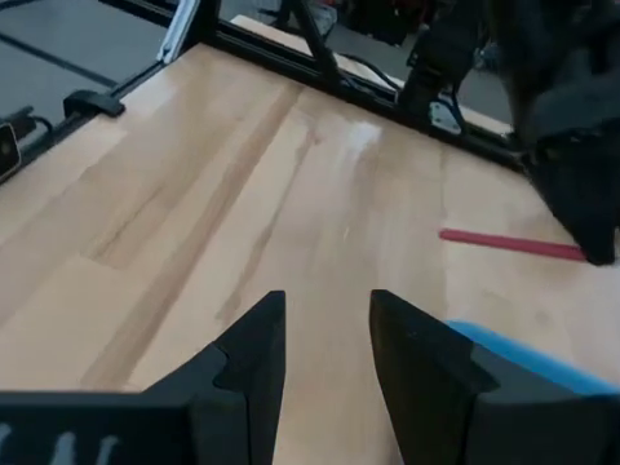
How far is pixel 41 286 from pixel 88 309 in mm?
38

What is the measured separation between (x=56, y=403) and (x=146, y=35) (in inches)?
27.33

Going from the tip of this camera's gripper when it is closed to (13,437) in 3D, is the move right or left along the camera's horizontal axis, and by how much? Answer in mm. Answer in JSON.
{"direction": "left", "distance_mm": 30}

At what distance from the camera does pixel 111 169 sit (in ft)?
1.284

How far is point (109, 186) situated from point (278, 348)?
34.6cm

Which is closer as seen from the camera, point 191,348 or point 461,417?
point 461,417

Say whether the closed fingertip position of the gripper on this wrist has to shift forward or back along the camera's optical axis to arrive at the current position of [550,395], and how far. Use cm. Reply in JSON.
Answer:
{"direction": "back", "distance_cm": 5.1}

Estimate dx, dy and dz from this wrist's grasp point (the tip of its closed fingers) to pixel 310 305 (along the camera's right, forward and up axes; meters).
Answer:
(-0.004, 0.246, -0.042)

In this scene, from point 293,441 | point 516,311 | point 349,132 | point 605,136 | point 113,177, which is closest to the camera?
point 605,136

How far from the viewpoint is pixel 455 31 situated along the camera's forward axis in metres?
0.578

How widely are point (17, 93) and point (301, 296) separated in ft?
6.041

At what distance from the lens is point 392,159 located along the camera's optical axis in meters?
0.579

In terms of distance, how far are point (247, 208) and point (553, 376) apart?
318 millimetres

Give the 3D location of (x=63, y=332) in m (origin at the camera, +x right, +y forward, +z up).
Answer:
(-0.165, 0.269, -0.067)

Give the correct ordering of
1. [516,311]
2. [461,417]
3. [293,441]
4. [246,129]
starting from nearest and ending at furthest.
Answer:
[461,417] → [293,441] → [516,311] → [246,129]

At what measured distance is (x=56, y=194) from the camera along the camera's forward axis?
13.68 inches

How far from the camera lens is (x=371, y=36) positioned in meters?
3.396

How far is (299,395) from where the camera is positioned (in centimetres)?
29.6

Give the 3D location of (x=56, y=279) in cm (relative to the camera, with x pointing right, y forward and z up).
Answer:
(-18.6, 29.4, -3.4)

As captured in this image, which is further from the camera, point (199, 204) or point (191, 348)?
point (199, 204)

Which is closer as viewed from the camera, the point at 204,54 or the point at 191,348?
the point at 191,348

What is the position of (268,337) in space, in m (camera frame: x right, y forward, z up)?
(-0.008, 0.076, -0.019)

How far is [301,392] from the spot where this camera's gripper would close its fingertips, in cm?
21.1

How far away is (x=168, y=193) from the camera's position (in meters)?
0.394

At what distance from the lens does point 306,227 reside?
1.389 ft

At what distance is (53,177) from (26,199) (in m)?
0.034

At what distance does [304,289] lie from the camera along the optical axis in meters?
0.366
